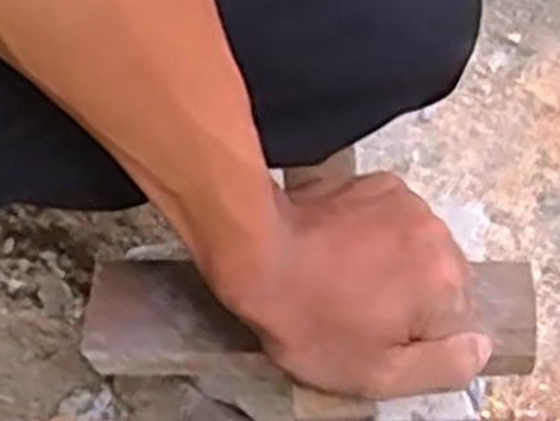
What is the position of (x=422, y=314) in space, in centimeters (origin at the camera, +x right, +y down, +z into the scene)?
(5.6, 4.1, 37.5)

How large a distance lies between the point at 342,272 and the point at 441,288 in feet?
0.130

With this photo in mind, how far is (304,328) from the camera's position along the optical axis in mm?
381

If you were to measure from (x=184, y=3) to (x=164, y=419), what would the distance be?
33.5cm

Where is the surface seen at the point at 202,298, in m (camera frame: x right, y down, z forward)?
(-0.037, 0.043, 0.483)

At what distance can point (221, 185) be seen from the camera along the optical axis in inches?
13.35

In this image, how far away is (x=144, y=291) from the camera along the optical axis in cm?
48.8

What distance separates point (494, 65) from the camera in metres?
0.671

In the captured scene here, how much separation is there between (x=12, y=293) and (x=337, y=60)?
352 mm

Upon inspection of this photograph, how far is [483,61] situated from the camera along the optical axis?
2.213ft

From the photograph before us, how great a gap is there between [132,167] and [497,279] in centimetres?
21.2

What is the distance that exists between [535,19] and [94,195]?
41.2 centimetres

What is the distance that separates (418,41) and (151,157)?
0.105 metres

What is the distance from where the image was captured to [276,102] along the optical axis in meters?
0.370

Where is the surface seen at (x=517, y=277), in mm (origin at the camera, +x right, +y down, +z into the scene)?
(118, 34, 470)

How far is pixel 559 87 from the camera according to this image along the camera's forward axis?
0.651 meters

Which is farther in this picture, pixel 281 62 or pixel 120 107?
pixel 281 62

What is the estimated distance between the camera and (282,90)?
1.200ft

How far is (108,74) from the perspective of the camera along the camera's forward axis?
0.976 feet
